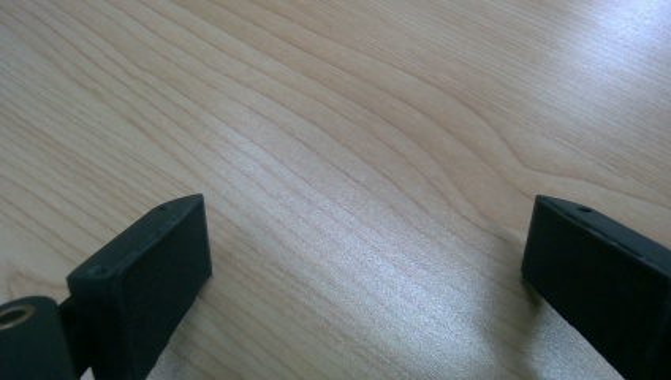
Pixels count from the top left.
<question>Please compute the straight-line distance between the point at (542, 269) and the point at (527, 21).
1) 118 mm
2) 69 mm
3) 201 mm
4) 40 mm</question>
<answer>1</answer>
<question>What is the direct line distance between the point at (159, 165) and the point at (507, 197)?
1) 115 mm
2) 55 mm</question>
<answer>1</answer>
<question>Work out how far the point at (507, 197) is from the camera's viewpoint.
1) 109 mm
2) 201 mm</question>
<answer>1</answer>
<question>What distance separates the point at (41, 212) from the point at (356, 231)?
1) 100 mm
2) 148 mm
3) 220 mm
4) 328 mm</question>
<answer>1</answer>
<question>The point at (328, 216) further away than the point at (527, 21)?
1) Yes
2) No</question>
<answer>2</answer>
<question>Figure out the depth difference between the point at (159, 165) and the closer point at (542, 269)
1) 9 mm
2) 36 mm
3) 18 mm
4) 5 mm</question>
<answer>2</answer>
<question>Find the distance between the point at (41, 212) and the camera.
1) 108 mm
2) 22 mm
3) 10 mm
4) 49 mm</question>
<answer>1</answer>
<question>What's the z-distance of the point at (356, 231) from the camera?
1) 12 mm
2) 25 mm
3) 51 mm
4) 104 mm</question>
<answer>4</answer>
